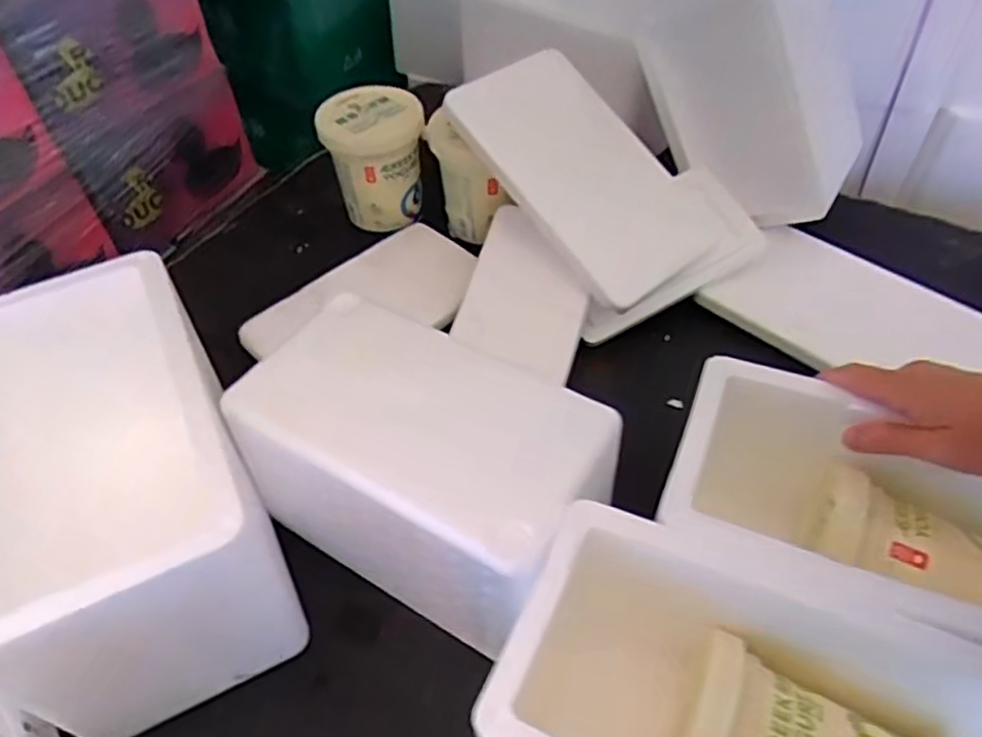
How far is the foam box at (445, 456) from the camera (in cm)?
53.5
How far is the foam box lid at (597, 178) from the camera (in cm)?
71.6
